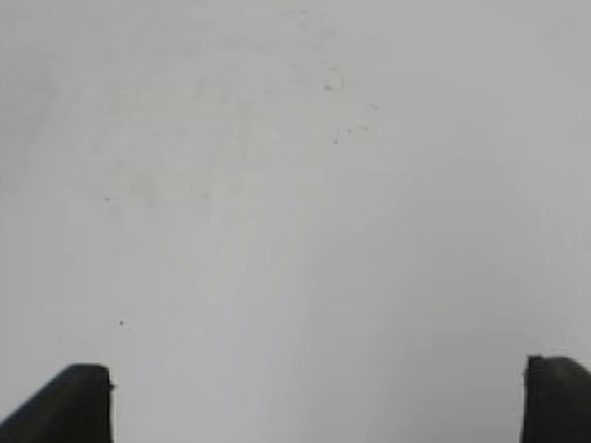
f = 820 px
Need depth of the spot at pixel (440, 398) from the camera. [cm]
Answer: 35.7
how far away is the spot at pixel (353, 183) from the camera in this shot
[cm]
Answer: 42.4
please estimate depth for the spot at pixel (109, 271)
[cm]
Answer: 39.9
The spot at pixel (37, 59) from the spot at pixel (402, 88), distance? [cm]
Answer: 20.7
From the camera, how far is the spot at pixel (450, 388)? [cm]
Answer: 35.9
